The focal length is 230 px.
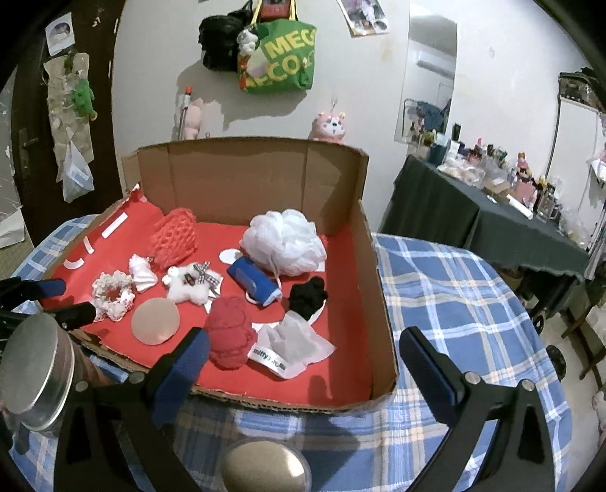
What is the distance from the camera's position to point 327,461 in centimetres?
11.9

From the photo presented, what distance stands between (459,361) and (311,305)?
0.554ft

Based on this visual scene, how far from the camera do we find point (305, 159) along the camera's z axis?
0.918 ft

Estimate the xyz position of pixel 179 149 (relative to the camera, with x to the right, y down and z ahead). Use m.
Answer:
(-0.180, -0.165, 0.274)

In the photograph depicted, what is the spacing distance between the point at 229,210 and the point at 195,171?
0.081 meters

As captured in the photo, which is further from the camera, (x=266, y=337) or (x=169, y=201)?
(x=169, y=201)

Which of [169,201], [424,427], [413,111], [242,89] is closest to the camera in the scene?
[424,427]

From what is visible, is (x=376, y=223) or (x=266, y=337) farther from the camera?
(x=376, y=223)

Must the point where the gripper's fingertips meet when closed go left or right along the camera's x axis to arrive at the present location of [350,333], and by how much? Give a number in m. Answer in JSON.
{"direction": "right", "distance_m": 0.041}

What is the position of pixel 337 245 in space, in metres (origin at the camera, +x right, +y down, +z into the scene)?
(0.047, -0.024, 0.316)

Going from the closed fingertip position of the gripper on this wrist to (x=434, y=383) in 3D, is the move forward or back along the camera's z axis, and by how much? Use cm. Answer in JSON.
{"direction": "back", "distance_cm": 6.0}

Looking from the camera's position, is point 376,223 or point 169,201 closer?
point 169,201

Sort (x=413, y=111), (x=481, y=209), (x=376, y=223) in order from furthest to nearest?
(x=376, y=223)
(x=413, y=111)
(x=481, y=209)

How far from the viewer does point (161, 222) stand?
24.3 cm

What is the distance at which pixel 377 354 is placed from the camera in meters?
0.146

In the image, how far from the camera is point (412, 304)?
0.812 feet

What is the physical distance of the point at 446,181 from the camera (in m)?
0.688

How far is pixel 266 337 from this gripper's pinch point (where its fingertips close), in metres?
0.068

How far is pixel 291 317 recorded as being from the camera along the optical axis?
0.203m

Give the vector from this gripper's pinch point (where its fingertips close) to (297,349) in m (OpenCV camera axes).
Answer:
(-0.006, 0.033, 0.049)

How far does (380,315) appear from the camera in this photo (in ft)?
0.503

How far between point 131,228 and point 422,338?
1.235ft

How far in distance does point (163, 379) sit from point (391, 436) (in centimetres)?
16.3

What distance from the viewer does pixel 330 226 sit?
13.11 inches

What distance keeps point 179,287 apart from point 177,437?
0.146 m

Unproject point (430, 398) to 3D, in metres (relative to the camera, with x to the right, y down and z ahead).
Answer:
(0.050, 0.053, 0.070)

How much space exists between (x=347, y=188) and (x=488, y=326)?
26.4 centimetres
